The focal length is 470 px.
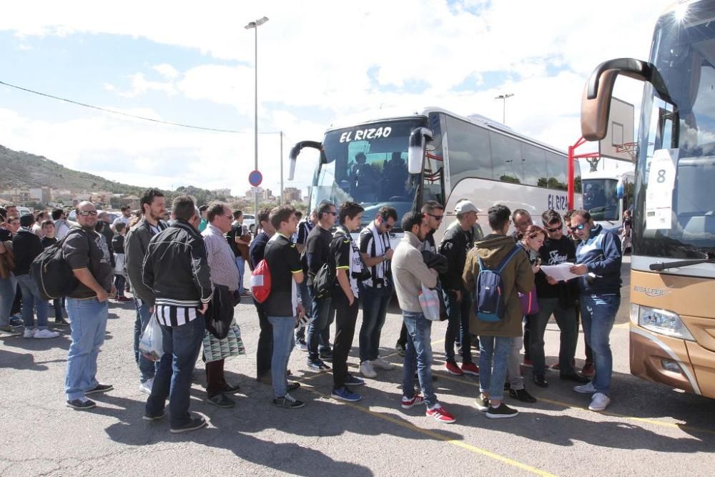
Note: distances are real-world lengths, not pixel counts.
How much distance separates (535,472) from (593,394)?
1675 mm

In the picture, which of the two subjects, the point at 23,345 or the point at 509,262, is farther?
the point at 23,345

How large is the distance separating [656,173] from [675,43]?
3.73 feet

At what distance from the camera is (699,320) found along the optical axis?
3545mm

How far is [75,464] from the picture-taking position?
3449 millimetres

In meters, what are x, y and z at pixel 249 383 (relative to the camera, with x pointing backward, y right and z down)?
(-5.16, -1.18, 1.58)

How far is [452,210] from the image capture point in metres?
9.98

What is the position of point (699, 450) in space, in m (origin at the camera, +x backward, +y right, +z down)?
(-3.60, 2.61, 1.62)

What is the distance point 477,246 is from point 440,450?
5.72 feet

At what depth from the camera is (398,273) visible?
4.29m

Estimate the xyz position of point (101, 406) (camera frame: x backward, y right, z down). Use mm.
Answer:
(-4512, -2448, 1605)

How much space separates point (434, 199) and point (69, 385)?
6975mm

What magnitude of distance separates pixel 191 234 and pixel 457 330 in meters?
3.31

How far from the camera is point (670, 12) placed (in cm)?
415

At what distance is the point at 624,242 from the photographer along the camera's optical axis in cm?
1927

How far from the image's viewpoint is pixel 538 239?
5027 mm

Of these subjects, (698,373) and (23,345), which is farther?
(23,345)

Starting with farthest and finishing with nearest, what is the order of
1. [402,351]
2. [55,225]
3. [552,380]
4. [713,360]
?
[55,225] → [402,351] → [552,380] → [713,360]

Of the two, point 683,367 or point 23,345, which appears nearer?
point 683,367

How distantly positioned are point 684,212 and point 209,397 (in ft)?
14.7

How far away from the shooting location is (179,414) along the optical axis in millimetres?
3926

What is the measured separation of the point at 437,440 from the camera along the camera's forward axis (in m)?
3.84

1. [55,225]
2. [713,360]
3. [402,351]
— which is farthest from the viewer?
[55,225]
